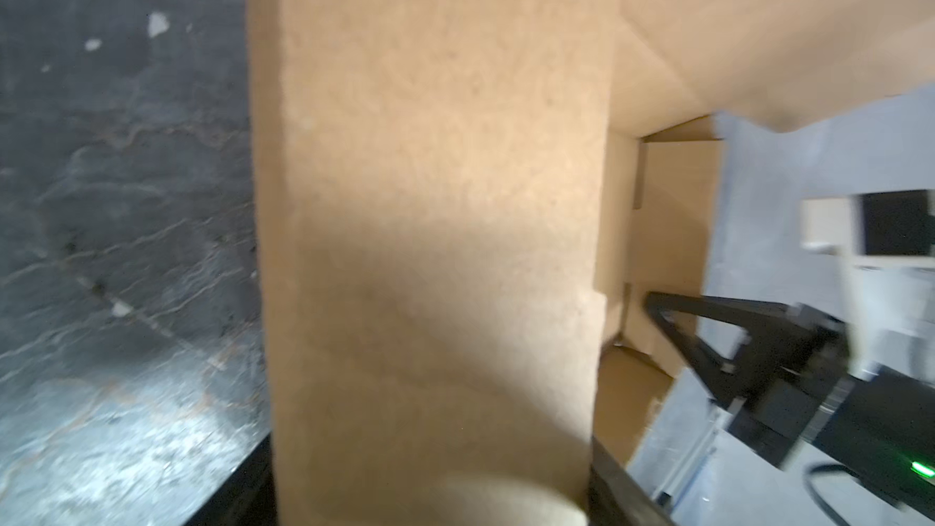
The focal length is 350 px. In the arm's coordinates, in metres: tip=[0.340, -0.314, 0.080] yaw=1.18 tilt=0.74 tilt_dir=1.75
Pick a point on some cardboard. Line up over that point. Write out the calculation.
Cardboard: at (431, 45)
Where the gripper would land: (326, 350)
Gap right in the picture ≈ -0.023 m, ignoring height (the point only appears right of the landing spot because of the viewpoint)
Gap up in the picture ≈ 0.078 m
Picture right, in the arm's axes = (cos(yaw), sin(yaw)) = (cos(1.18), sin(1.18)) = (0.381, 0.925)
Picture up, in the arm's axes = (-sin(yaw), cos(yaw)) = (-0.925, 0.381)
Move = gap right * picture right + gap up * picture up = -0.023 * (0.381, 0.925) + 0.078 * (-0.925, 0.381) = (-0.081, 0.008) m
Target = tip + move = (0.340, -0.314) + (-0.081, 0.008) = (0.259, -0.306) m
Distance to move = sqrt((-0.081)^2 + 0.008^2) = 0.081 m
Lined up already (within 0.02 m)? 0.081 >= 0.02, so no
